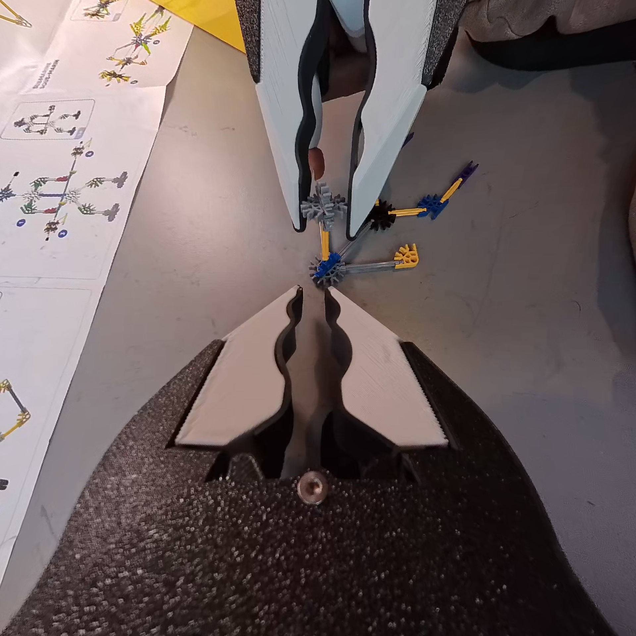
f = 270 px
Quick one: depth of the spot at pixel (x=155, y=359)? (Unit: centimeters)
15.9 centimeters.
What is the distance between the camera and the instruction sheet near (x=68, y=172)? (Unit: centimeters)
21.3 centimeters.
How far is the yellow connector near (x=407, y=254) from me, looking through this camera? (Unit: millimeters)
165 millimeters.
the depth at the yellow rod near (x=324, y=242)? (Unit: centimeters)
15.9 centimeters.
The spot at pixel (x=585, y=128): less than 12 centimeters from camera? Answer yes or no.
No.
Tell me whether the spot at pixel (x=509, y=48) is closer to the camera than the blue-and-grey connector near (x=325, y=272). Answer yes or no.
No.
